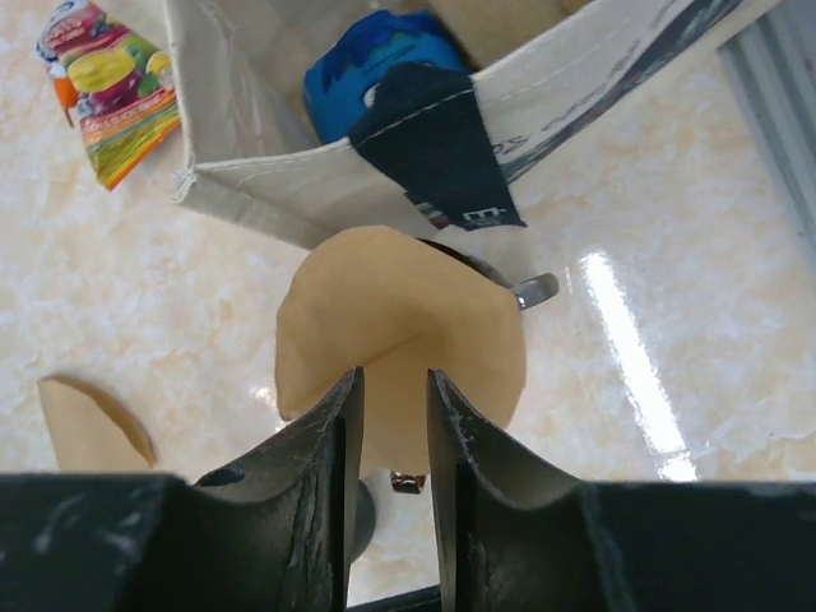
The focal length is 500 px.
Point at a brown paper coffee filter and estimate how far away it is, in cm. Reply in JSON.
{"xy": [380, 302], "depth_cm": 20.4}
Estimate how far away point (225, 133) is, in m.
0.17
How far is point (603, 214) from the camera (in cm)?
36.7
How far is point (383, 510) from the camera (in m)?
0.41
